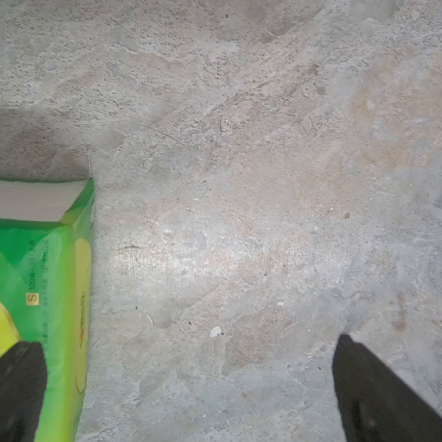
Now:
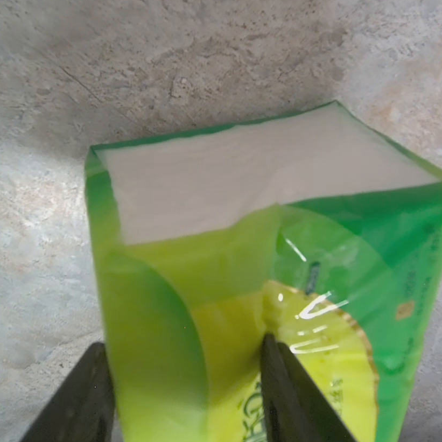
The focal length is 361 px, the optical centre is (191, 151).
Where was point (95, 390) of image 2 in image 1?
on the gripper
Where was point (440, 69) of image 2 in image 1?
[393, 69]
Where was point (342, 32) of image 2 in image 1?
[316, 66]
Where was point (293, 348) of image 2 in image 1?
moved
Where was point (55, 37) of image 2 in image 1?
[157, 116]
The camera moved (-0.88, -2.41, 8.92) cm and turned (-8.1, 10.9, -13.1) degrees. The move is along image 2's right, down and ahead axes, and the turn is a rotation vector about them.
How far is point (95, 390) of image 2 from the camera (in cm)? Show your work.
Match in image 1: it moves with the camera, so can't triangulate
Depth: about 7.6 cm
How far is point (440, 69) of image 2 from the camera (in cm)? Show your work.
Match in image 1: (393, 69)
Lens distortion: small, but non-square pixels can throw off triangulation
Depth: about 14.6 cm
